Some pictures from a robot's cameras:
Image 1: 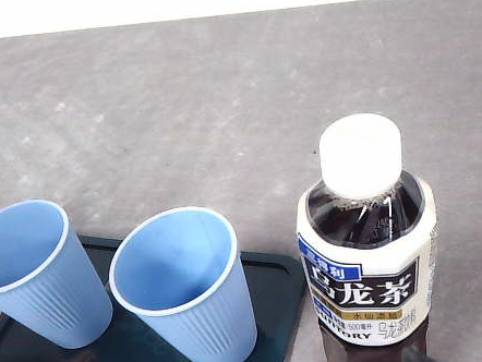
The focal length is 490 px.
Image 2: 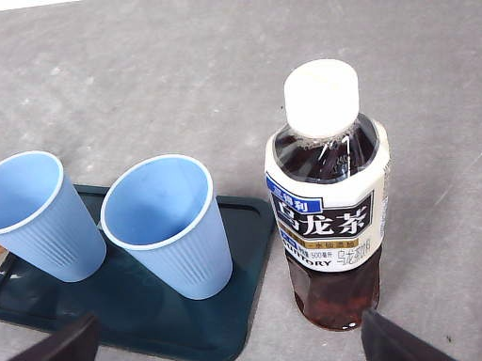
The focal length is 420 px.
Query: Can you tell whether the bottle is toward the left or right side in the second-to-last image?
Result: right
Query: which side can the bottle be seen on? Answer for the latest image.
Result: right
